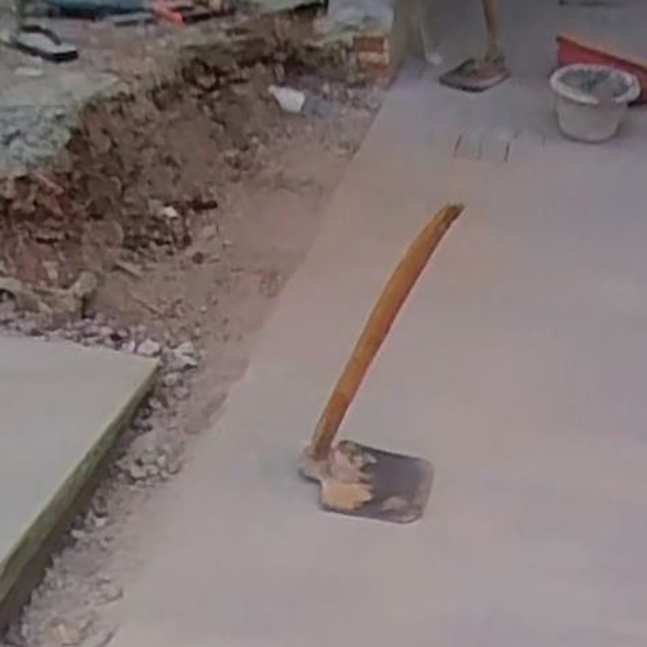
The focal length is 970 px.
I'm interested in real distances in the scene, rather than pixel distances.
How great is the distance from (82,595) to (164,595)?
0.449 ft

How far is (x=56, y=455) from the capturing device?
5.710 ft

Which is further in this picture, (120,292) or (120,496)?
(120,292)

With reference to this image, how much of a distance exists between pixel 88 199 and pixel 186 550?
0.98m

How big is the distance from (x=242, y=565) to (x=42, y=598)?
0.34 meters

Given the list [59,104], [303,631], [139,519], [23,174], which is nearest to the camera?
[303,631]

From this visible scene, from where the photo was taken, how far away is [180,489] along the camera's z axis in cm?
185.8

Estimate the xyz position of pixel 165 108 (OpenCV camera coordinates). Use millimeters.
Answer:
(-453, -618, 2870)

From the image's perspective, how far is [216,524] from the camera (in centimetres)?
177.8

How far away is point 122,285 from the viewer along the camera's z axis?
92.39 inches

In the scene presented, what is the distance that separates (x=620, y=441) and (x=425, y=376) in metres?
0.49

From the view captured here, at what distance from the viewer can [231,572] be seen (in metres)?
1.72

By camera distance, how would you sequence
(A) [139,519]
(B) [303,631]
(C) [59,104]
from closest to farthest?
(B) [303,631] < (A) [139,519] < (C) [59,104]

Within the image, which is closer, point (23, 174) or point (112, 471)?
point (112, 471)

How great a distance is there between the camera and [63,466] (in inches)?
68.67

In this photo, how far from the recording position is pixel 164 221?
2650 mm

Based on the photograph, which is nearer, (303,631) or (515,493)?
(303,631)

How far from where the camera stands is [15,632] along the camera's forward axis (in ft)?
5.28

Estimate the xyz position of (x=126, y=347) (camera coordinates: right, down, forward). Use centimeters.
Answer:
(-42.6, 5.3, 213.0)

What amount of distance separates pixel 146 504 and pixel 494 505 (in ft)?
2.18

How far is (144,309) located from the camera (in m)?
2.33

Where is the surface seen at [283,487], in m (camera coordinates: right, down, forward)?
(-0.077, 0.316, 1.851)

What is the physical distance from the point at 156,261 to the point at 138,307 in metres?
0.20
